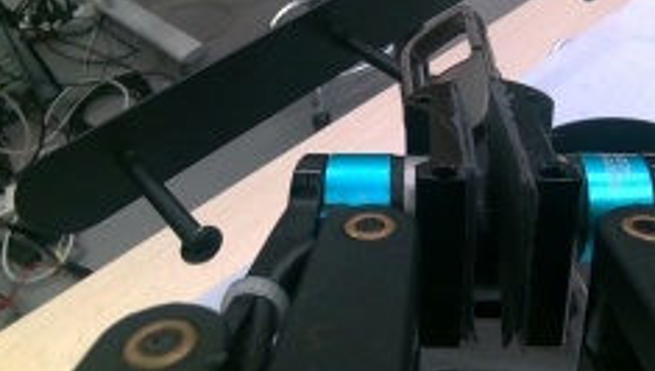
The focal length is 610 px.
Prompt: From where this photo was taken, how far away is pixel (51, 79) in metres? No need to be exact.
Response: Pixel (51, 79) appears at a camera distance of 1.65 meters.

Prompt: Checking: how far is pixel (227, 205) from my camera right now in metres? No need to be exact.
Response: From the viewpoint of this photo, pixel (227, 205) is 0.40 meters away.

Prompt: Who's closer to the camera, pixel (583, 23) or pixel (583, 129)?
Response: Of pixel (583, 23) and pixel (583, 129), the lower depth value goes to pixel (583, 129).

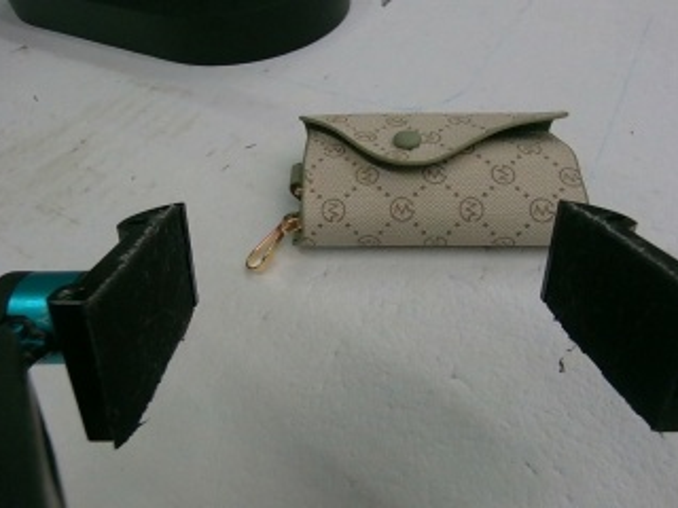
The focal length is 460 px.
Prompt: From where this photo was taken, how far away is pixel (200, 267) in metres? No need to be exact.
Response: Pixel (200, 267) appears at a camera distance of 0.18 meters.

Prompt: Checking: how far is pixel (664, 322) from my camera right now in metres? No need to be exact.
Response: From the viewpoint of this photo, pixel (664, 322) is 0.08 meters away.

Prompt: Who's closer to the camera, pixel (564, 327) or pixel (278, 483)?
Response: Of pixel (564, 327) and pixel (278, 483), the lower depth value goes to pixel (564, 327).

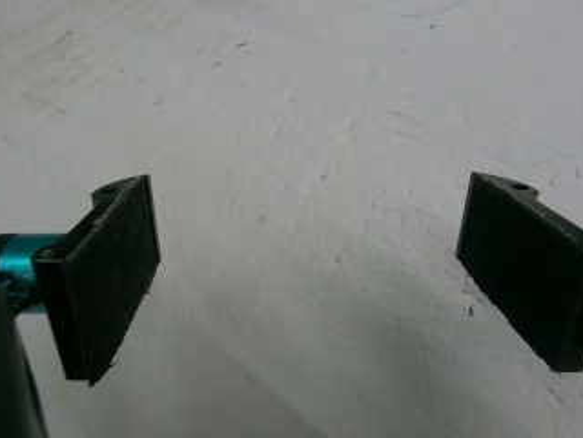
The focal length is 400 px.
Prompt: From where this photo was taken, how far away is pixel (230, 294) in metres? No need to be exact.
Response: Pixel (230, 294) appears at a camera distance of 0.12 meters.

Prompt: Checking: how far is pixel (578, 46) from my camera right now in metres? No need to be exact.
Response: From the viewpoint of this photo, pixel (578, 46) is 0.18 meters away.

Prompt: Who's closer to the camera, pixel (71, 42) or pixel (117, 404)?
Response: Of pixel (71, 42) and pixel (117, 404), the lower depth value goes to pixel (117, 404).

